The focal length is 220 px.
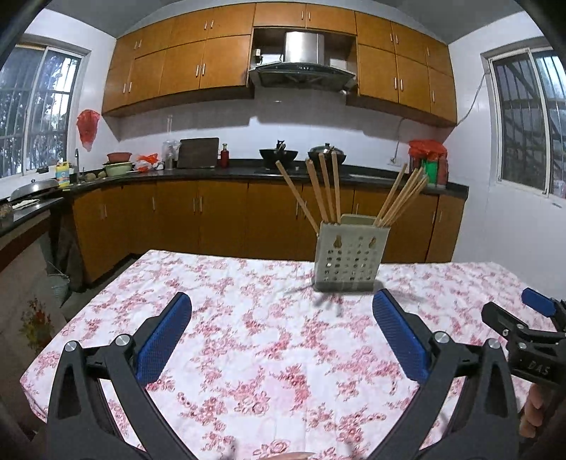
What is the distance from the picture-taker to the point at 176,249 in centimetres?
166.7

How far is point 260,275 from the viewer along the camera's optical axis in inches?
18.49

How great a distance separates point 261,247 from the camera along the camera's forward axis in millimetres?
1650

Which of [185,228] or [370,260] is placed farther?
[185,228]

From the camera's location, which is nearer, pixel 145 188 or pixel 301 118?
pixel 145 188

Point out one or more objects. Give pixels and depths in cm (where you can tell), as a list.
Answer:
- table [117, 301]: 31.1 cm
- dark kitchen counter [212, 170]
- pale perforated utensil holder [350, 256]: 39.6 cm
- wok [279, 153]: 157.9 cm

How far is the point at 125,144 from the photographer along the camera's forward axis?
192.0 cm

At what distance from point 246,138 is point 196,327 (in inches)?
76.50

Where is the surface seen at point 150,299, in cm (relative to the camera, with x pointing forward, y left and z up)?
(34.2, 24.7, -13.0)

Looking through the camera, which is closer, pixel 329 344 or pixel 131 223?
pixel 329 344

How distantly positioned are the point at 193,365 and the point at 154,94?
214.0 centimetres

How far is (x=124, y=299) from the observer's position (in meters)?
0.32

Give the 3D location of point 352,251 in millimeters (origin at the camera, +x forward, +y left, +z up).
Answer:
(392, -130, -40)

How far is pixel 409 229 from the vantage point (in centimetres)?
159.2

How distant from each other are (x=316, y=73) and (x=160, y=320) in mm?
1843

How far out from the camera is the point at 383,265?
53.7 cm

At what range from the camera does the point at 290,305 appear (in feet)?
1.24

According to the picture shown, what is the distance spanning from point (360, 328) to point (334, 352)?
73 millimetres
